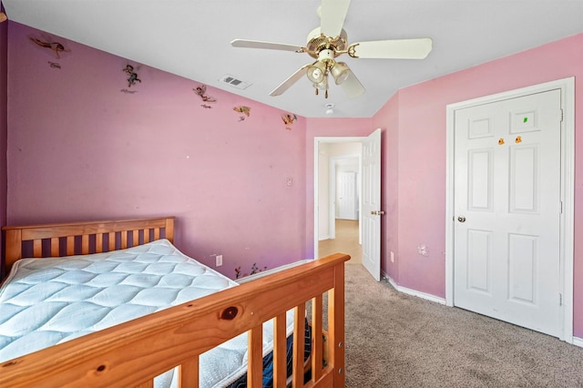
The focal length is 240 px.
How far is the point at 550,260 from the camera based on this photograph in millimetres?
1860

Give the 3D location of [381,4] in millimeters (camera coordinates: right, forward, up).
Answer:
(529, 1420, 1121)

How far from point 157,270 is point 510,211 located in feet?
9.12

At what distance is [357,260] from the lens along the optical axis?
392 centimetres

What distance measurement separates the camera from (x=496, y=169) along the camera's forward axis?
209 centimetres

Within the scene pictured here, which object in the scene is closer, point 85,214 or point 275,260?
point 85,214

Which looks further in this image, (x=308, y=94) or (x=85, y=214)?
(x=308, y=94)

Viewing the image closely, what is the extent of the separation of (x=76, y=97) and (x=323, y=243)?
14.3 ft

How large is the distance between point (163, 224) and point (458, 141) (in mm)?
2874

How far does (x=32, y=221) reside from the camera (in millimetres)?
1709

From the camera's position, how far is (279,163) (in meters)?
3.33

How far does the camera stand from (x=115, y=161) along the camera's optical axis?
2051mm

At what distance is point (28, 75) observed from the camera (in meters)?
1.69

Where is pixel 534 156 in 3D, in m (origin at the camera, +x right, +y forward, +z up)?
(1.93, 1.92, 0.30)

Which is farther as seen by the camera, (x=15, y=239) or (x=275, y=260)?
(x=275, y=260)

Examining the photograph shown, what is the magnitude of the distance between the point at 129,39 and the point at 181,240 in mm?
1768

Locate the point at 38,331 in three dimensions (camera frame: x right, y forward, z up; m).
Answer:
(-0.94, 0.90, -0.51)

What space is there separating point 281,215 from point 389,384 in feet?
7.33

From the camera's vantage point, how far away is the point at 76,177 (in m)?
1.87

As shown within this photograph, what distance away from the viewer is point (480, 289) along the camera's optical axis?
219 centimetres

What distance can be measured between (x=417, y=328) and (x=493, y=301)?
0.77 meters

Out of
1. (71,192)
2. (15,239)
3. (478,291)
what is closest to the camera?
(15,239)

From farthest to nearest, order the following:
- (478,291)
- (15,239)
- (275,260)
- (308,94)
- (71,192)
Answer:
(275,260), (308,94), (478,291), (71,192), (15,239)
